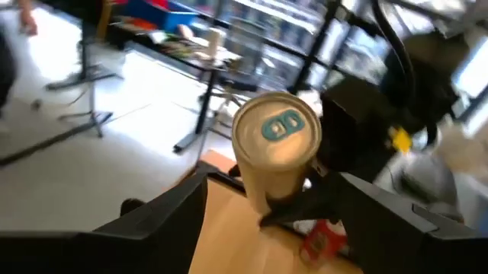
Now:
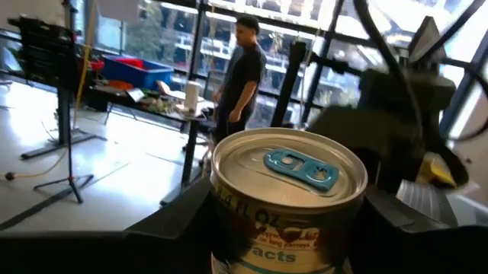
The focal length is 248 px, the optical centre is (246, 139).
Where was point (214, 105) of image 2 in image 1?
[235, 57]
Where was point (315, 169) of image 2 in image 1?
moved
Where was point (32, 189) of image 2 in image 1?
[57, 119]
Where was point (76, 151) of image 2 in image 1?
[97, 87]
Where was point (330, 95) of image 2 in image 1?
[355, 60]
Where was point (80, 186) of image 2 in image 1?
[100, 121]
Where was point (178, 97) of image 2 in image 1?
[199, 44]
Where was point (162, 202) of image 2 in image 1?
[175, 146]
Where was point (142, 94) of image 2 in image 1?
[165, 37]
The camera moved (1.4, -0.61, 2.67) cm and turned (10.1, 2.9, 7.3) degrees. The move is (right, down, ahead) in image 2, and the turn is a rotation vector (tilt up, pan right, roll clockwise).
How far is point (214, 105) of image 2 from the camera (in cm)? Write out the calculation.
Same point in image 1: (235, 57)
Lens distortion: small
Without the rotation = (235, 57) rotated by (-10.1, -2.9, -7.3) degrees = (216, 106)
Parallax in x = 216 - 214 = 2 px, too small to triangulate
Depth by eye ~ 236.6 cm
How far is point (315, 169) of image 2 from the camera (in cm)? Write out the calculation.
Same point in image 1: it moved, so can't triangulate
Depth by eye ~ 8.8 cm
